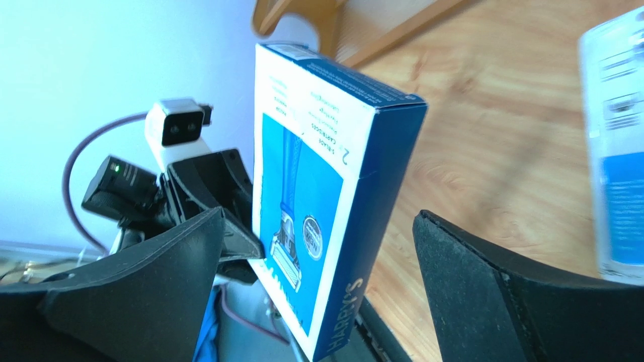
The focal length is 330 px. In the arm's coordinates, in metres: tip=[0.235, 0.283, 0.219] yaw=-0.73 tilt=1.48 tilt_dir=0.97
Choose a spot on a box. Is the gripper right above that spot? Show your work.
Box: pixel (338, 123)
Going straight down, the gripper lands at: (351, 226)
Gap right in the picture ≈ 0.027 m (measured parallel to the ground, though from here the point appears left of the landing spot)
Gap up in the picture ≈ 0.034 m
Picture right, in the arm's axes = (cos(yaw), sin(yaw)) = (cos(-0.73), sin(-0.73)) = (0.745, -0.667)
Picture up, in the arm's axes = (-sin(yaw), cos(yaw)) = (0.667, 0.745)
Move = gap right × picture right + gap up × picture up = 0.027 × (0.745, -0.667) + 0.034 × (0.667, 0.745) = (0.043, 0.007) m
New position = tip + move = (0.235, 0.283) + (0.043, 0.007) = (0.278, 0.290) m
Length of the move = √(0.043² + 0.007²) = 0.044 m
Lined up (within 0.02 m)? 0.044 ≥ 0.02, so no
